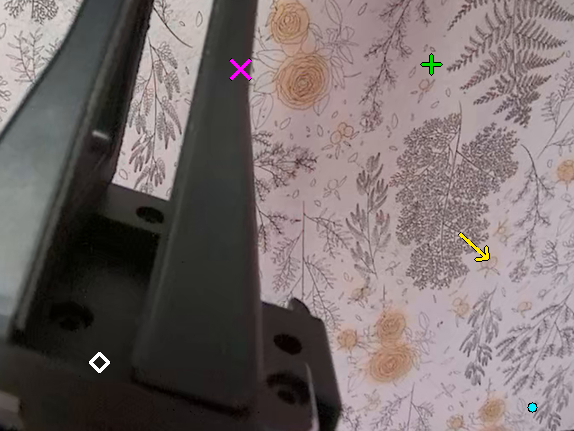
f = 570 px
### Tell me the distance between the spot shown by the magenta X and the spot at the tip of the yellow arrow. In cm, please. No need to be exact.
roughly 48 cm

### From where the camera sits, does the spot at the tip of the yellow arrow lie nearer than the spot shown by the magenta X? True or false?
false

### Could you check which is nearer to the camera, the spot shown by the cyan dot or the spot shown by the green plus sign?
the spot shown by the green plus sign

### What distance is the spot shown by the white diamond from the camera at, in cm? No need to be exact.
roughly 10 cm

